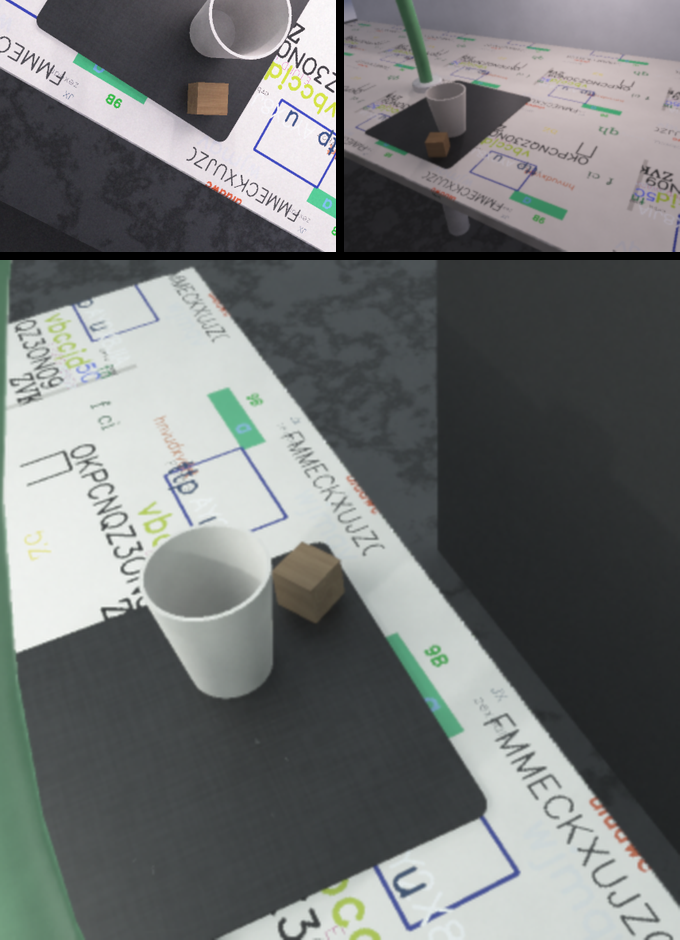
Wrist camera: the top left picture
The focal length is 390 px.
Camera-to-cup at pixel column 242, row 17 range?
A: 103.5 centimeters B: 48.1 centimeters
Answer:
B
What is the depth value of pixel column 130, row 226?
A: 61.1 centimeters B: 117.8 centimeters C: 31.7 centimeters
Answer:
B
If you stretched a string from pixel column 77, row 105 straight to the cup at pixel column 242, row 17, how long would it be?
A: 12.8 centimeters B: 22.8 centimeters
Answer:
B
